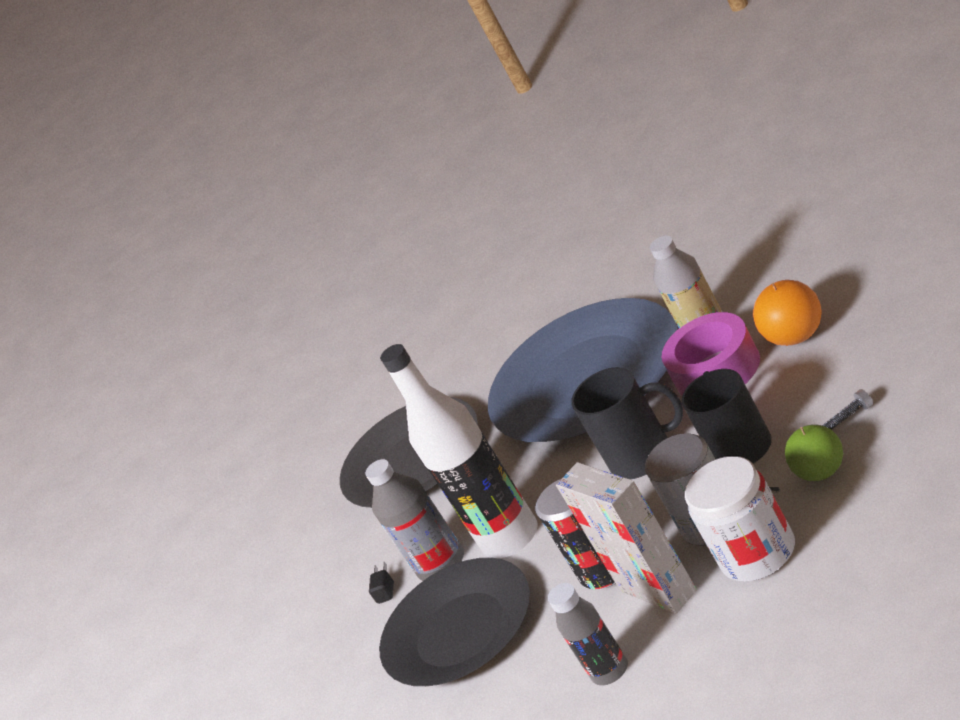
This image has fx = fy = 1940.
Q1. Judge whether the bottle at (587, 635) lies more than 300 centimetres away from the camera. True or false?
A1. false

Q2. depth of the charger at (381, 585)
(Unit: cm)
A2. The distance between the lens and the charger at (381, 585) is 233 centimetres.

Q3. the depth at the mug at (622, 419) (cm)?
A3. The camera depth at the mug at (622, 419) is 225 centimetres.

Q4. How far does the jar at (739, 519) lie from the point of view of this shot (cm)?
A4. Along the camera's viewing axis, the jar at (739, 519) is 202 centimetres out.

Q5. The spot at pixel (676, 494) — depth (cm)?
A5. In this image, the depth of the spot at pixel (676, 494) is roughly 211 centimetres.

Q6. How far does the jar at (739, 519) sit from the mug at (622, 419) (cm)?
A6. The actual distance between the mug at (622, 419) and the jar at (739, 519) is close to 27 centimetres.

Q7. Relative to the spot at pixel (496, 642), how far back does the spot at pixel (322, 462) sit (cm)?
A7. From the camera, the spot at pixel (322, 462) is more distant than the spot at pixel (496, 642) by 46 centimetres.

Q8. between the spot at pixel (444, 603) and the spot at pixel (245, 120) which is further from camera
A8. Out of the spot at pixel (444, 603) and the spot at pixel (245, 120), the one further from the camera is the spot at pixel (245, 120).

